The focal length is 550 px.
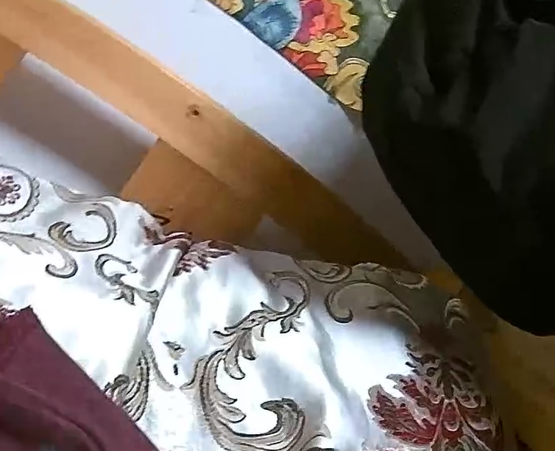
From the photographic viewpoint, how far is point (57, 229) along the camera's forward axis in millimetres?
372

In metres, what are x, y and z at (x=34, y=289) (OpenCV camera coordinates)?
(-0.137, 0.034, 0.287)

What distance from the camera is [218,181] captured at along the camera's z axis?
497 millimetres

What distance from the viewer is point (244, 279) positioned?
1.325 feet

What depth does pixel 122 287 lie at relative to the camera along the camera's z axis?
32.8 centimetres

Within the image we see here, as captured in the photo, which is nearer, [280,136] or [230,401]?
[230,401]

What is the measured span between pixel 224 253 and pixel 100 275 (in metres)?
0.114

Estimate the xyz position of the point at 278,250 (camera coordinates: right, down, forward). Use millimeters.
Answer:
(1, 24, 524)

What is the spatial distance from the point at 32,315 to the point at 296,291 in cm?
22.2

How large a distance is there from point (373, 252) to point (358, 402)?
0.840 feet

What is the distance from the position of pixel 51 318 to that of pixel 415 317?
267mm

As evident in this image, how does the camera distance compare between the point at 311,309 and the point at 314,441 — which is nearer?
the point at 314,441

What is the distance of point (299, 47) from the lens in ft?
1.832

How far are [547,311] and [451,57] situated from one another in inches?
6.50

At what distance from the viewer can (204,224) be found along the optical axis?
0.502m

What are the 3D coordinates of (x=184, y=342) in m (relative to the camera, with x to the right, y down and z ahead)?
(-0.056, 0.070, 0.321)

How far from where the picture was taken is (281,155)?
0.510 meters

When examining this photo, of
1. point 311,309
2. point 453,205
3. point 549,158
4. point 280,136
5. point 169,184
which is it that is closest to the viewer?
point 549,158

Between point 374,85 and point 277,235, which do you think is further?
point 277,235

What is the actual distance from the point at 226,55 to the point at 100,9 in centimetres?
13.4

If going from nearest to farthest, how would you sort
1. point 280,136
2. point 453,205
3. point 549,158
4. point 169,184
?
point 549,158, point 453,205, point 169,184, point 280,136

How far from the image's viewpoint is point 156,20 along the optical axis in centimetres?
51.3

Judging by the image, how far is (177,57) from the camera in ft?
1.726
